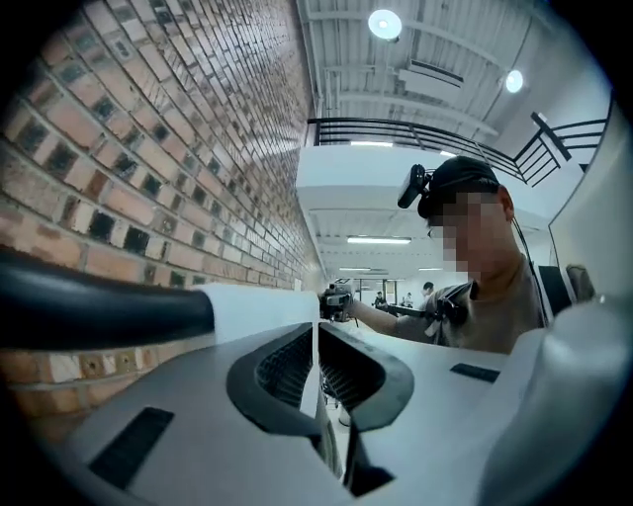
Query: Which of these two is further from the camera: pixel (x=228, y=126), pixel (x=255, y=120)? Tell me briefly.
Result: Between pixel (x=228, y=126) and pixel (x=255, y=120), the greater distance from the camera belongs to pixel (x=255, y=120).
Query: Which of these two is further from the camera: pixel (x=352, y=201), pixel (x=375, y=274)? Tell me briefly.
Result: Between pixel (x=352, y=201) and pixel (x=375, y=274), the greater distance from the camera belongs to pixel (x=375, y=274).
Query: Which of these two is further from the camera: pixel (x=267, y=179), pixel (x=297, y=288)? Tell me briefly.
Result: Between pixel (x=267, y=179) and pixel (x=297, y=288), the greater distance from the camera belongs to pixel (x=297, y=288).
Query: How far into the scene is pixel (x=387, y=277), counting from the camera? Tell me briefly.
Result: Pixel (x=387, y=277) appears at a camera distance of 5.82 m.
